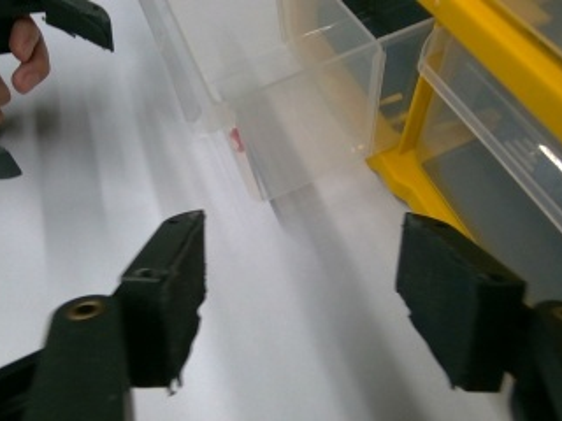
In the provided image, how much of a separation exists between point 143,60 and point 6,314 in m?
0.214

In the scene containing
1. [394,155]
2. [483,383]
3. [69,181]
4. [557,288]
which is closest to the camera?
[483,383]

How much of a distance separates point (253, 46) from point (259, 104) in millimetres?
186

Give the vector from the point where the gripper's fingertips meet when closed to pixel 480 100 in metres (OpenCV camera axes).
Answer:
(0.063, -0.043, 0.018)

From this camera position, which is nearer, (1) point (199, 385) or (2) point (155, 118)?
(1) point (199, 385)

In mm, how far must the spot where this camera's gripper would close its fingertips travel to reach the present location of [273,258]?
108

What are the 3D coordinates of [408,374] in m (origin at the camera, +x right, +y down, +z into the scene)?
(0.061, 0.078, 0.185)

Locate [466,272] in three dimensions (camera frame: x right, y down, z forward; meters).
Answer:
(0.036, 0.012, 0.075)

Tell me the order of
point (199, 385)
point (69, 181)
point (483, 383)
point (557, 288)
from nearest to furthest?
point (483, 383), point (557, 288), point (199, 385), point (69, 181)

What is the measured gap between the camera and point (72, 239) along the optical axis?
237 mm

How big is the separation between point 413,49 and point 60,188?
23.5 centimetres

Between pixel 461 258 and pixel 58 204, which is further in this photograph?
pixel 58 204

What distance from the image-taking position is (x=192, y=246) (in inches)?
3.36

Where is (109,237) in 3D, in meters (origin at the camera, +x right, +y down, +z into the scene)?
(-0.108, 0.017, 0.235)

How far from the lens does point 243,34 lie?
0.313 meters

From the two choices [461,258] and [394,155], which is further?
[394,155]

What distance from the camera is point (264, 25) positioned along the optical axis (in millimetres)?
316

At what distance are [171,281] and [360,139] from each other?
0.146 metres

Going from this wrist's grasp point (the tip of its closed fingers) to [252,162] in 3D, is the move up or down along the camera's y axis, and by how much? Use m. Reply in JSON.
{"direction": "up", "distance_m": 0.029}

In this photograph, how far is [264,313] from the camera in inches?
8.05

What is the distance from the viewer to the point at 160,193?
0.247 m

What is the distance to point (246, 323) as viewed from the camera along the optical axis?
0.664ft

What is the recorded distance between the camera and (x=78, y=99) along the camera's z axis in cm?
29.7

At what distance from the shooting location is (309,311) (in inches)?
7.99

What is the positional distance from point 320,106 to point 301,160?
3.5 centimetres

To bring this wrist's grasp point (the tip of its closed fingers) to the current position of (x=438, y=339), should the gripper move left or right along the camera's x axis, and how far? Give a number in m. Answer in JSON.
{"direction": "right", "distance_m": 0.030}

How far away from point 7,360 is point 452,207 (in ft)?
0.828
